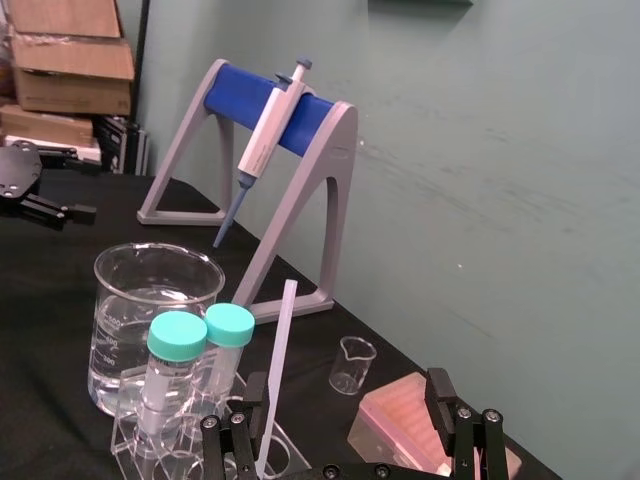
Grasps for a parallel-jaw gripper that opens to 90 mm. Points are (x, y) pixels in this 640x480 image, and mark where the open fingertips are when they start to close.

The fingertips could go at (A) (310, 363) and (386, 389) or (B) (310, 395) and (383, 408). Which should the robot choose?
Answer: A

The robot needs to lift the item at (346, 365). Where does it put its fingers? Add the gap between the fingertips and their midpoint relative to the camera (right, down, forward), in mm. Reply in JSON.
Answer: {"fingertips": [[323, 357], [375, 381]], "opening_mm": 61, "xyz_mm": [28, 133, 425]}

